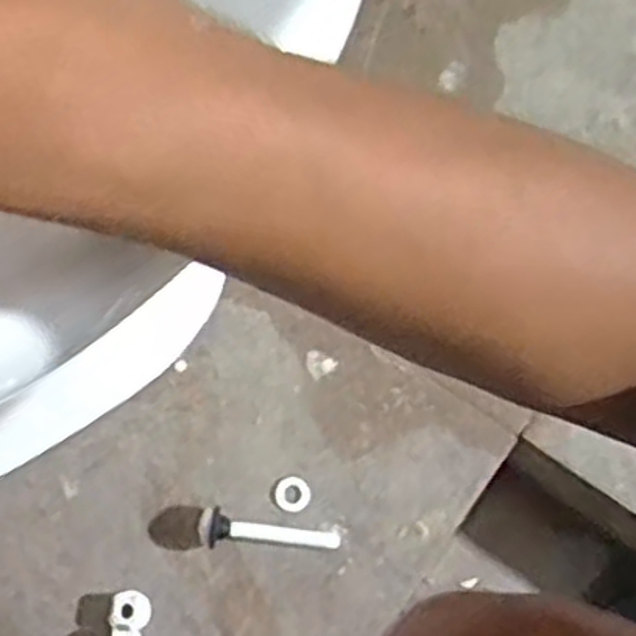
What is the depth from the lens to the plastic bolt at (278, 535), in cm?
57.3
